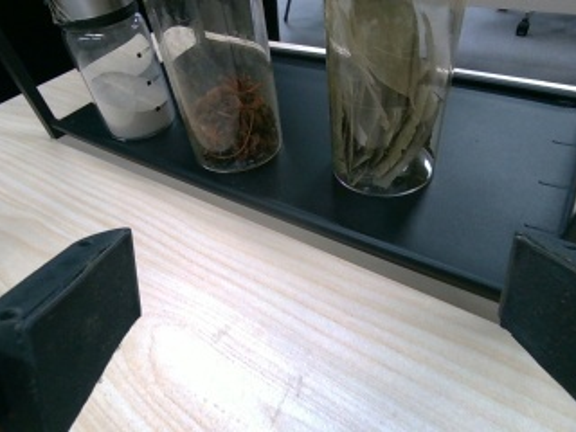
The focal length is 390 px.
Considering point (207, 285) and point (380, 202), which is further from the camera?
point (380, 202)

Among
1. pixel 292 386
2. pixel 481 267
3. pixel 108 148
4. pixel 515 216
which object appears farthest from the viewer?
pixel 108 148

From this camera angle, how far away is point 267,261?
0.22 metres

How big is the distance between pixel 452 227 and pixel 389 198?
3.9 centimetres

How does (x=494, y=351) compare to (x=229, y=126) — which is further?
(x=229, y=126)

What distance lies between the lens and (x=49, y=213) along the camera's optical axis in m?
0.27

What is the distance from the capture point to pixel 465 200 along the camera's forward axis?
22.8 centimetres

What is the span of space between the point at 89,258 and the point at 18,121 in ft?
1.32

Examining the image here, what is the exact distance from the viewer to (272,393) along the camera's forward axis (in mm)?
167

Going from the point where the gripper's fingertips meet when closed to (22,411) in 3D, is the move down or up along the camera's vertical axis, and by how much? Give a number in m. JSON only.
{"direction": "down", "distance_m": 0.020}

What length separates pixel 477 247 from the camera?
0.20 metres

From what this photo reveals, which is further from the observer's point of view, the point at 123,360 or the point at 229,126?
the point at 229,126

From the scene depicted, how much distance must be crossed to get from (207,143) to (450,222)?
0.16 metres

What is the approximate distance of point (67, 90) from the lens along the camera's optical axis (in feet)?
1.38

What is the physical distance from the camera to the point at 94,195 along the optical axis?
0.28 metres

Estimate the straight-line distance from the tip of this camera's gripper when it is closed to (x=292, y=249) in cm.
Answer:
11.3

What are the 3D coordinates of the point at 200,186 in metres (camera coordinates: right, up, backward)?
(-0.059, 0.020, -0.264)

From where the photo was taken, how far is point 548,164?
241mm

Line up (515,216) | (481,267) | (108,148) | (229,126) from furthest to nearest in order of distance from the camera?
(108,148)
(229,126)
(515,216)
(481,267)

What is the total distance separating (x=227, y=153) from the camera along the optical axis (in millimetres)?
258

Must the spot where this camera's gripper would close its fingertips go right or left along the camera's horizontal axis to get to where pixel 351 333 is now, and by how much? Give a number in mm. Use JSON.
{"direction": "right", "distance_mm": 23}

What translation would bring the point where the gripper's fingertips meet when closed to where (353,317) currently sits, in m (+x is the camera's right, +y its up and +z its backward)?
(0.025, -0.041, -0.077)

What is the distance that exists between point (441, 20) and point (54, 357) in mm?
188

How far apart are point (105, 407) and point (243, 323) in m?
0.07

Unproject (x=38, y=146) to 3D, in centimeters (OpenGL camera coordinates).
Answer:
(-22.2, 6.2, -34.1)

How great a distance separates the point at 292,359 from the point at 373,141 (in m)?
0.12

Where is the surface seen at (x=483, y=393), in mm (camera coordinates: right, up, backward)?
(80, -72, -160)
